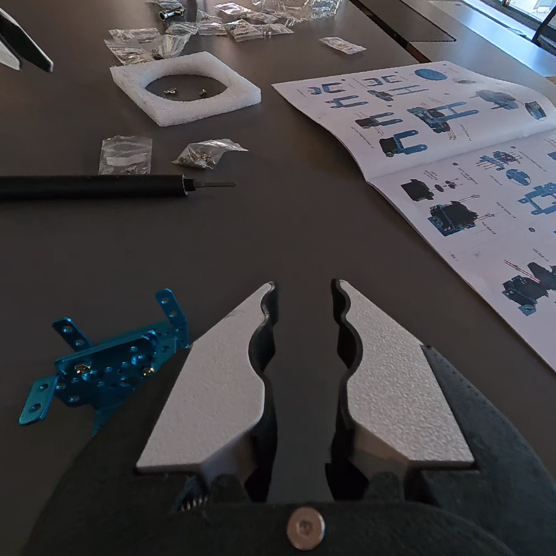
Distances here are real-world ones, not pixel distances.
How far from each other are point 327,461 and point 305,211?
7.20 inches

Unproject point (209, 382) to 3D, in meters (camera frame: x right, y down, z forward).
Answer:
(-0.017, 0.028, 0.082)

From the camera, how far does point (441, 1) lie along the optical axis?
2251 millimetres

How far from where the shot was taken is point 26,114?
13.45 inches

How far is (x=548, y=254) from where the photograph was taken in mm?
227

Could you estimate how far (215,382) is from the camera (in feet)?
0.269

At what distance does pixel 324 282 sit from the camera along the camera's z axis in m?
0.211

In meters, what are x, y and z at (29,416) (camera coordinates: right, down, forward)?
(-0.092, 0.054, 0.124)

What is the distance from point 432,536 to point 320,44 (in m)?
0.593

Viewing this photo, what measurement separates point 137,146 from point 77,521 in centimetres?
30.0

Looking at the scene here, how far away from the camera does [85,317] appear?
0.196m

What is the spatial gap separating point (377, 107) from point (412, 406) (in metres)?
0.366

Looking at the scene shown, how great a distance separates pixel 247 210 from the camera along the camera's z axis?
25.8 centimetres

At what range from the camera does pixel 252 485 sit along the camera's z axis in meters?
0.135

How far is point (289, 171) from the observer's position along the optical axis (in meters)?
0.293

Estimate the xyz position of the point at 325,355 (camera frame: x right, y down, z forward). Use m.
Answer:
(0.029, 0.047, 0.177)
